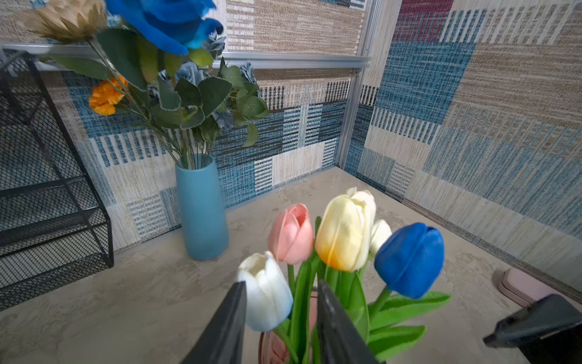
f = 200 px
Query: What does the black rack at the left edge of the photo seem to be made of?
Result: Metal mesh
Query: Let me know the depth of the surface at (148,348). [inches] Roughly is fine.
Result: 13 inches
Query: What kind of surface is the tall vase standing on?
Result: A plain beige-grey desk or tabletop
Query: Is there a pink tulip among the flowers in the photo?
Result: Yes, there is a pink tulip in the bunch at the front.
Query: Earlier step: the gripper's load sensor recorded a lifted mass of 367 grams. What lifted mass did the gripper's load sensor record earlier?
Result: 367 grams
